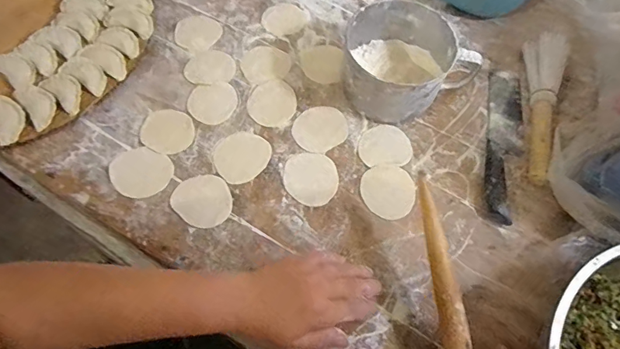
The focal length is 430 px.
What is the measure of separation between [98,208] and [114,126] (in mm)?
120

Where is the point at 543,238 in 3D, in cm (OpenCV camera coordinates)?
(28.8, 8.0, 53.2)

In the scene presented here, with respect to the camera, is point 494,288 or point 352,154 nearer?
point 494,288

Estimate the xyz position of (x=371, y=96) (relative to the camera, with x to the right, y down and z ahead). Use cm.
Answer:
(7.9, -10.2, 56.0)

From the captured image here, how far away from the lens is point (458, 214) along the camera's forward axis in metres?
0.545

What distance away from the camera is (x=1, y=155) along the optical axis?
21.07 inches

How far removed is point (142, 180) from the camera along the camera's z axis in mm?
539

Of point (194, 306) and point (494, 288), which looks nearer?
point (194, 306)

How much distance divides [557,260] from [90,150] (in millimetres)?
592

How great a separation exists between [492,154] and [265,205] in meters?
0.307

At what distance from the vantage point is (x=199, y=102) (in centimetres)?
60.1

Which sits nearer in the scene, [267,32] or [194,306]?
[194,306]

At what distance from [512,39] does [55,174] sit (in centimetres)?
70.2

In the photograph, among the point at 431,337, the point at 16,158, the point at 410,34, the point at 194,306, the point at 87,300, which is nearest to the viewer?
the point at 87,300

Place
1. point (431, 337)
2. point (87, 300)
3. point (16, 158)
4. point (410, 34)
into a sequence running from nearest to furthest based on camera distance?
point (87, 300) → point (431, 337) → point (16, 158) → point (410, 34)

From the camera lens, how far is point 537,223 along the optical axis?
0.543 meters

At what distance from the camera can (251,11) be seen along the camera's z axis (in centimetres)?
68.5

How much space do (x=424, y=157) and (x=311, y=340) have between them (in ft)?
0.959

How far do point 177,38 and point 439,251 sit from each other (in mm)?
482

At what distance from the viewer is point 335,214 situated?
0.537m

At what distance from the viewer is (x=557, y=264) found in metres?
0.510

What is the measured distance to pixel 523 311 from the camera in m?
0.493

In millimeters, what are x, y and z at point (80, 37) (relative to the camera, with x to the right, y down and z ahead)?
(-317, -190, 595)
